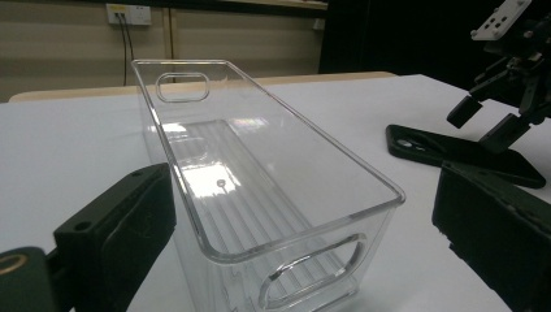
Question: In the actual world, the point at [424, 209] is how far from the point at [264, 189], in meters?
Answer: Approximately 0.143 m.

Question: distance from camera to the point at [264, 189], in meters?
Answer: 0.247 m from the camera.

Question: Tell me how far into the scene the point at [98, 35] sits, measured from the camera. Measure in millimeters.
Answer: I'd say 1235 mm.

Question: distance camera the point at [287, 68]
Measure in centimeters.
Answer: 189.7 cm from the camera.

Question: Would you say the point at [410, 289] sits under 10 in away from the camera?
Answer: yes

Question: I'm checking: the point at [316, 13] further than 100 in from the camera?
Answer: no

